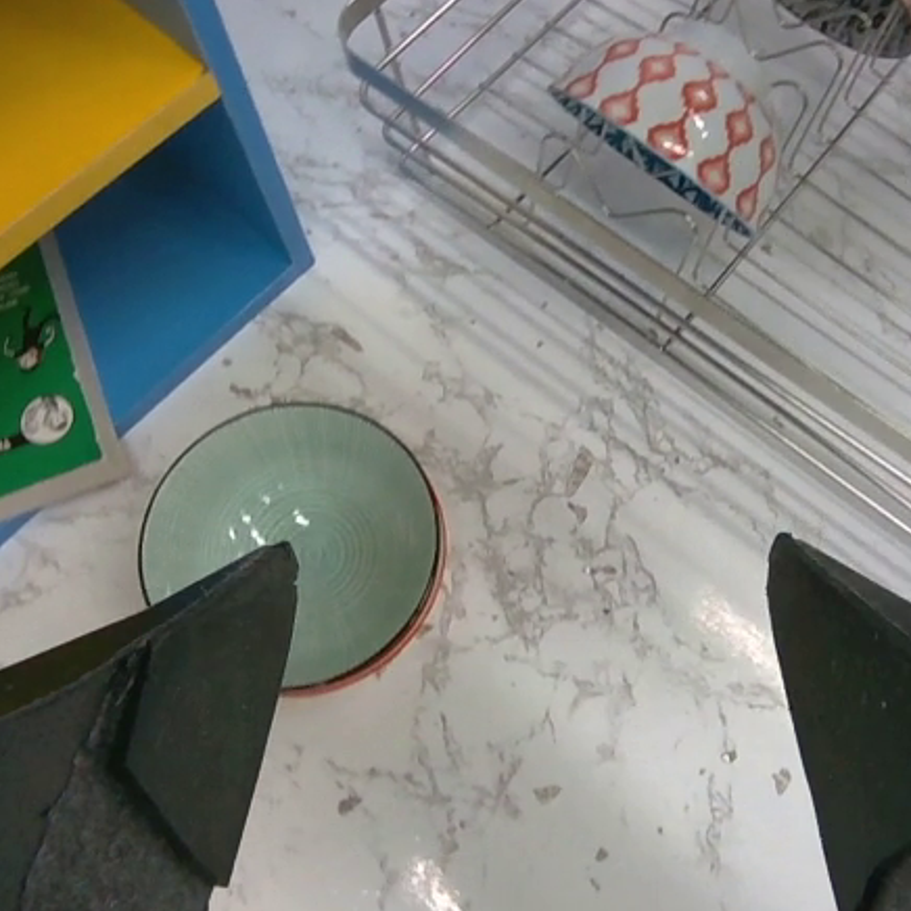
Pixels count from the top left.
The camera sees the pale green bowl at (314, 477) at a depth of 35.4cm.
Width-wise, the red-and-white flower-patterned bowl at (673, 99) comes in at 8.8cm.
In this image, the depth of the red-and-white flower-patterned bowl at (673, 99) is roughly 32.4cm.
